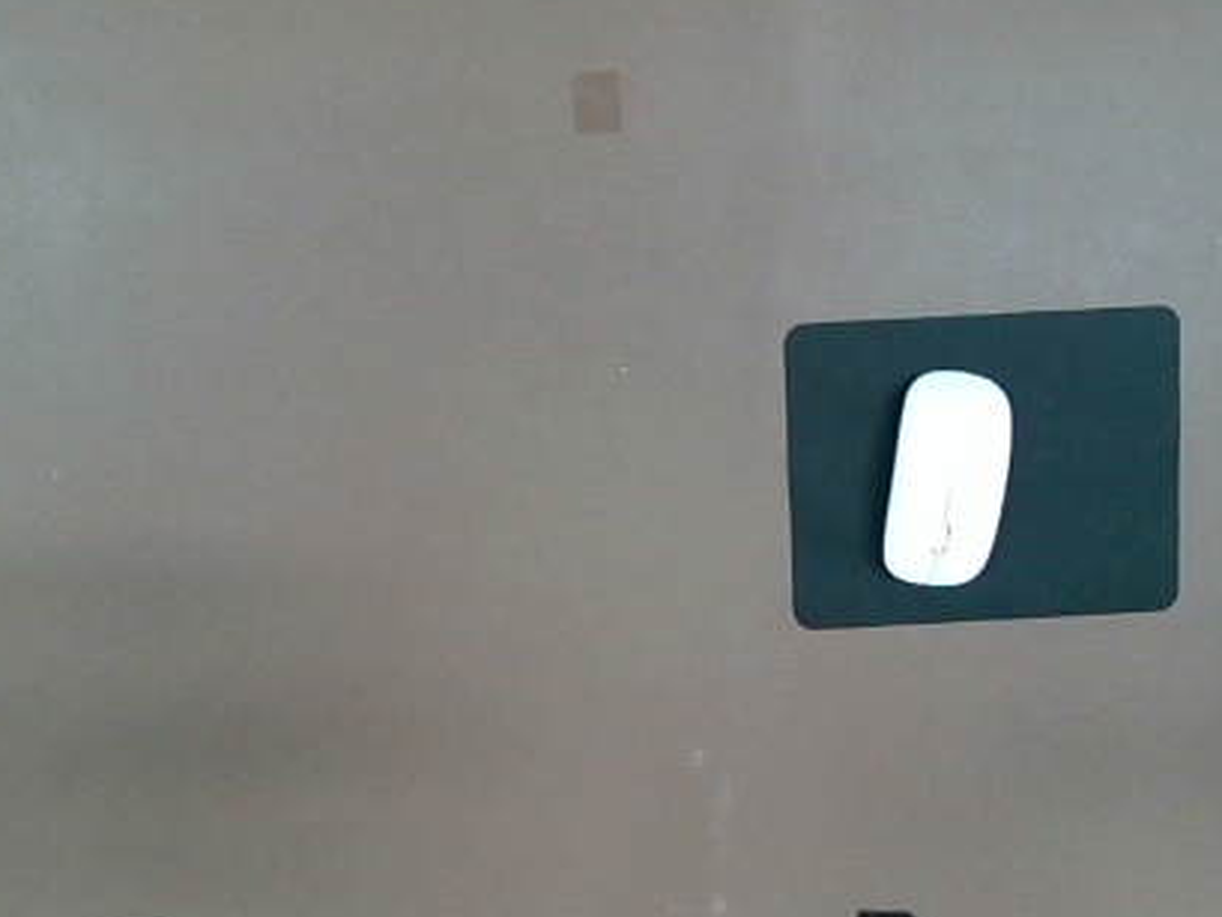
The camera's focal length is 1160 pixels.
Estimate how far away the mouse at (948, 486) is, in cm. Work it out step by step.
True size ~ 11.3 cm
Opposite edges: (935, 587), (964, 371)
Size in pixels = sqrt((964 - 935)**2 + (587 - 371)**2) = 218 px
Distance = focal length * true size / size in pixels = 1160 * 11.3 / 218 = 60.1 cm
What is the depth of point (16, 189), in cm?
60.1
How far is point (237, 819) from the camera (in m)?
0.641
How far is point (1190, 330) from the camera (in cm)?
60.4
